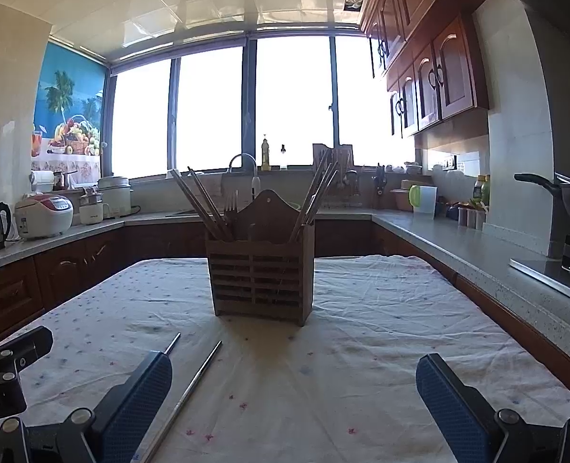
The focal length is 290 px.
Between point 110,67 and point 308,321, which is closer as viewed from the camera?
point 308,321

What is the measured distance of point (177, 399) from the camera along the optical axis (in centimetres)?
23.1

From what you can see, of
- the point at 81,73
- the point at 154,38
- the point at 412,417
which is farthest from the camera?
the point at 154,38

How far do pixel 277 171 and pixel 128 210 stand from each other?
1132 millimetres

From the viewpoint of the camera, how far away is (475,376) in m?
0.235

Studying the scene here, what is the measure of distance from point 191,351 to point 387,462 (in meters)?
0.254

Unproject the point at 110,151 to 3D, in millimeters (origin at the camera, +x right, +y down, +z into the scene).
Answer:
(-1584, -776, 2284)

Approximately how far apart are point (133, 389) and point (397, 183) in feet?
6.673

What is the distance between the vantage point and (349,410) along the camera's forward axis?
21.7cm

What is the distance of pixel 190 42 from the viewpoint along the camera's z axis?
6.868 feet

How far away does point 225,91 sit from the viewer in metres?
2.183

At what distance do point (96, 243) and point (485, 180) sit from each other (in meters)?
1.958

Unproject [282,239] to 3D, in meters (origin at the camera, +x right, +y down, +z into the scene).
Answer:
(-0.004, 0.012, 0.444)

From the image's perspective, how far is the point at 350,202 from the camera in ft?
6.089

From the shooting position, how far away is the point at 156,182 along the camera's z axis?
2.145 metres

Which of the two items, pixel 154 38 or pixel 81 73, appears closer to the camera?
pixel 81 73

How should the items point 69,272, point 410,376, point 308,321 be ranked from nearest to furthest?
point 410,376 → point 308,321 → point 69,272

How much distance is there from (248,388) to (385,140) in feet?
7.155

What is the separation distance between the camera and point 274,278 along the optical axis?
0.397 meters

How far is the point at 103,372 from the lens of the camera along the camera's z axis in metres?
0.259

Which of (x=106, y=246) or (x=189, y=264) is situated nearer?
(x=189, y=264)

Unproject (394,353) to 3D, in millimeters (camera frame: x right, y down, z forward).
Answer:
(129, 140, 306)

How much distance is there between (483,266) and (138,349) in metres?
0.592
